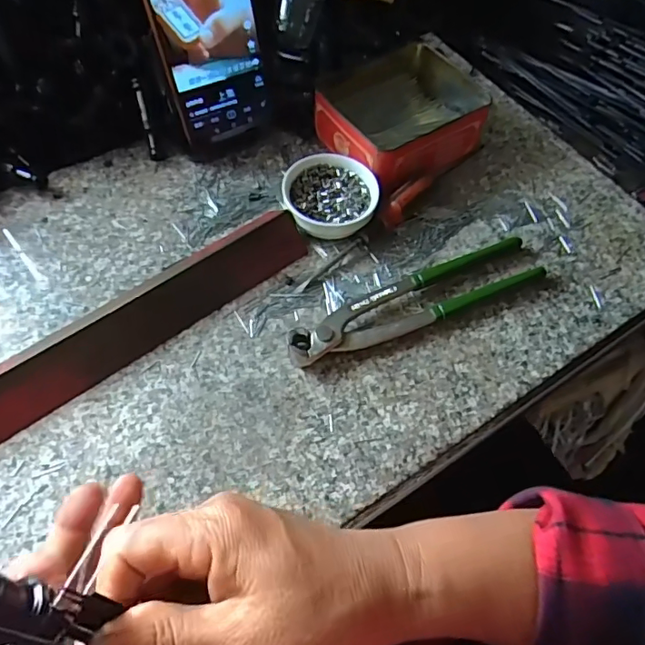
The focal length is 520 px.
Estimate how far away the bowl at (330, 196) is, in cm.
40.4
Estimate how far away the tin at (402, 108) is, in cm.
44.0
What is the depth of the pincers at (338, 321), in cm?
37.2
